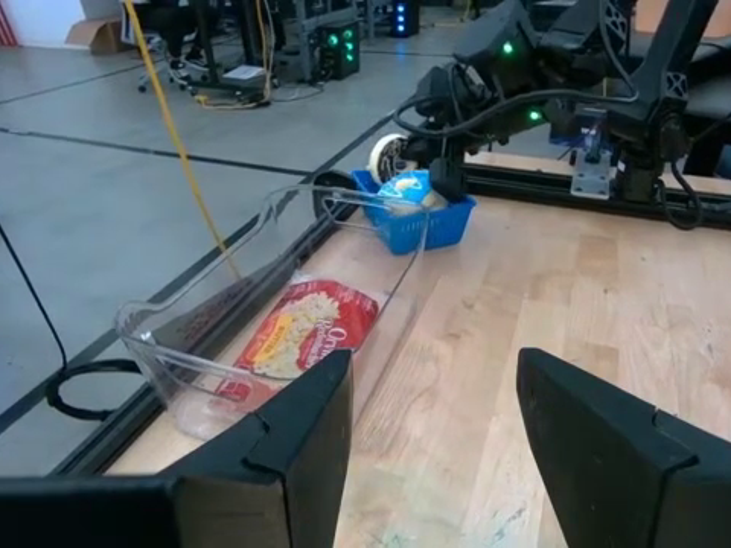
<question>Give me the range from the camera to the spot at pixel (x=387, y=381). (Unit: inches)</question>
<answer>16.6 inches</answer>
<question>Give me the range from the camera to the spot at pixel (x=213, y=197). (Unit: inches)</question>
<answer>106.6 inches</answer>
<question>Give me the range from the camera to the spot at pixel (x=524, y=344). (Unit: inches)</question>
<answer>17.7 inches</answer>
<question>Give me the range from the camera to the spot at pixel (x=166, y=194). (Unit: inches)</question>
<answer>108.6 inches</answer>
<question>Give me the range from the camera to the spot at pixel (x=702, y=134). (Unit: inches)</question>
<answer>29.6 inches</answer>
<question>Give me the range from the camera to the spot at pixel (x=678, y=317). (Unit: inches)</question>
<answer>18.5 inches</answer>
